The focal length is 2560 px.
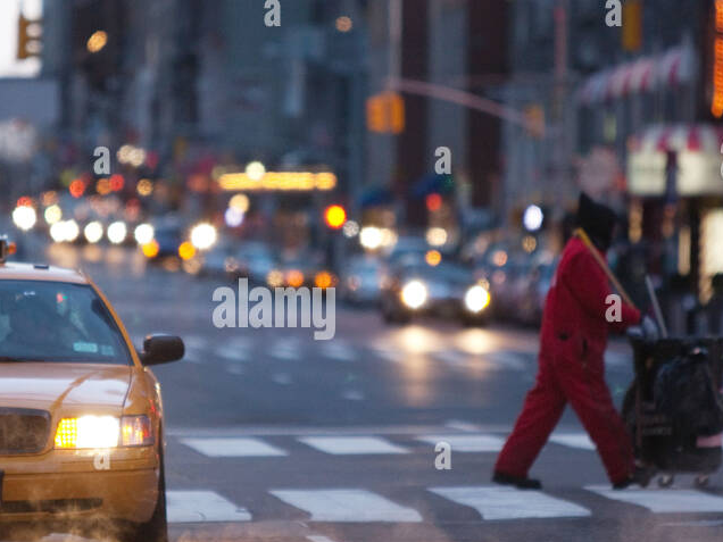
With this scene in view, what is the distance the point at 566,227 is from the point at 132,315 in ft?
35.0

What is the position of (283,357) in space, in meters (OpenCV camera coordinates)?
(-1.19, 1.32, 39.24)

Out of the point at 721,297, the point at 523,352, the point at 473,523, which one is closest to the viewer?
the point at 473,523

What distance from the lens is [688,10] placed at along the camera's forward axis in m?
68.0

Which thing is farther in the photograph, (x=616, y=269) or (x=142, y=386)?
(x=616, y=269)

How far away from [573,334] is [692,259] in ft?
178

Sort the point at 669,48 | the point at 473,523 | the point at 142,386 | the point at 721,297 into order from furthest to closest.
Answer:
the point at 669,48 > the point at 721,297 > the point at 473,523 > the point at 142,386

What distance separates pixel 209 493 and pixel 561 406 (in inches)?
97.1

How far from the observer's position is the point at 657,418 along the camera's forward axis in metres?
16.6

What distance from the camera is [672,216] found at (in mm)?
54204

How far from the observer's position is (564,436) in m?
22.9

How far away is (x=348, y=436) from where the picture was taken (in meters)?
22.8

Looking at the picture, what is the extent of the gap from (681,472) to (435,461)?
11.1ft

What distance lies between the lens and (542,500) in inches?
651

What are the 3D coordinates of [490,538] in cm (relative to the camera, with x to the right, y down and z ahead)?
(73, 151, 1446)

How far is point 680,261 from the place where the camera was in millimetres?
70391

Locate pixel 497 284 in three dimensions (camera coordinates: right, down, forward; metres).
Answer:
(3.07, 0.31, 58.23)

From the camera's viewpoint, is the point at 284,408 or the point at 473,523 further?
the point at 284,408

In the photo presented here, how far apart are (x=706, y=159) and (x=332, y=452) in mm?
47656

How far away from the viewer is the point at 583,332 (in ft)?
54.0

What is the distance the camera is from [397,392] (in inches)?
1176

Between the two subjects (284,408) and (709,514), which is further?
(284,408)

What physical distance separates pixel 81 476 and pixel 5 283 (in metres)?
1.81
